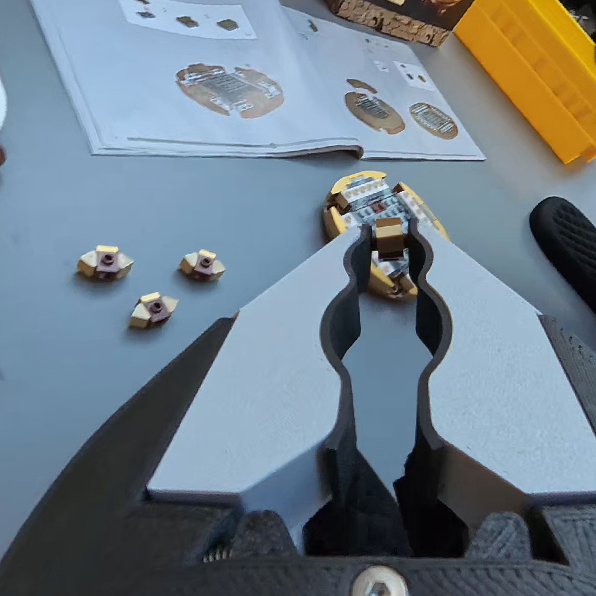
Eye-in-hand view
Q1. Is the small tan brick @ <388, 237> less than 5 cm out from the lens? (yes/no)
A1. No.

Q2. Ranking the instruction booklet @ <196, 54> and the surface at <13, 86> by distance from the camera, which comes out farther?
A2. The instruction booklet @ <196, 54>.

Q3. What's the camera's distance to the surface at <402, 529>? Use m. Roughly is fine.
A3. Approx. 0.21 m.

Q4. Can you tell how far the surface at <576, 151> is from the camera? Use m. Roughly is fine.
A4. Approx. 0.58 m.

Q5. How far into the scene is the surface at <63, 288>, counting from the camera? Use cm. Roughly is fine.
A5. Approx. 22 cm.

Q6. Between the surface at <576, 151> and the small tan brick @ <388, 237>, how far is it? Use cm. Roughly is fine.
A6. Approx. 61 cm.

